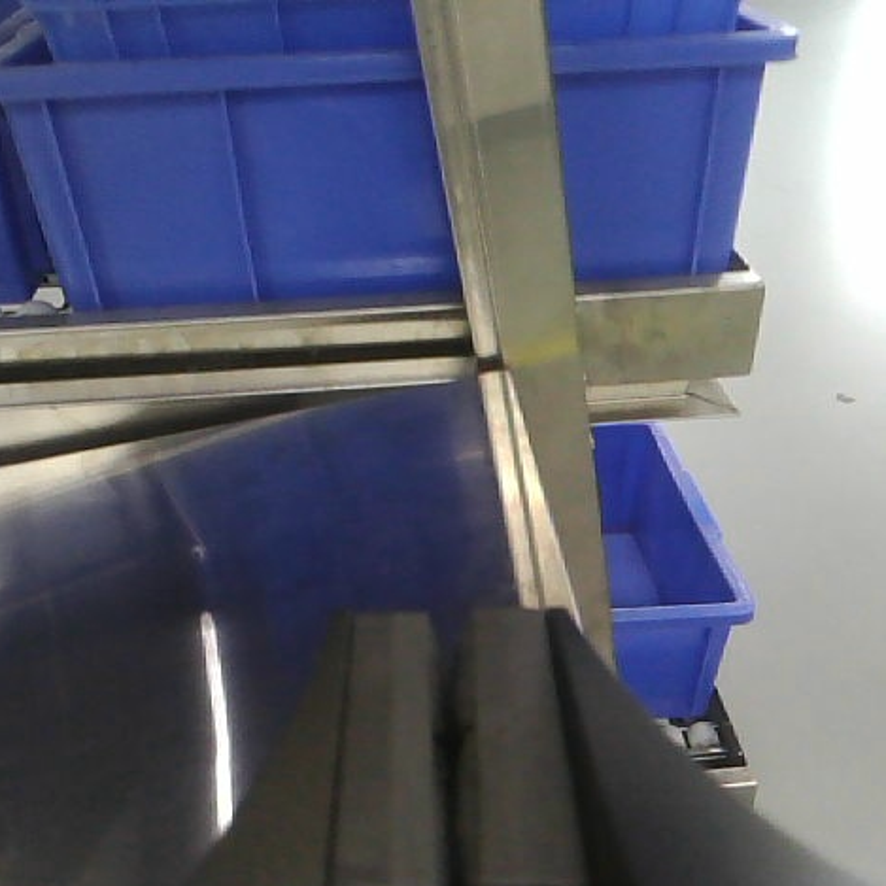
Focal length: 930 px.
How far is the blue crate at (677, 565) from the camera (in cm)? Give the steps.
Physical size ~ 35.8 cm
Edge pixels: (663, 433), (694, 716)
Size in pixels = sqrt((694 - 663)**2 + (716 - 433)**2) = 285 px
Depth = focal length * physical size / size in pixels = 930 * 35.8 / 285 = 116.8 cm
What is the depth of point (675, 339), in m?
0.600
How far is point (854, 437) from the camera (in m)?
1.751
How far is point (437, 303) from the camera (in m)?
0.580
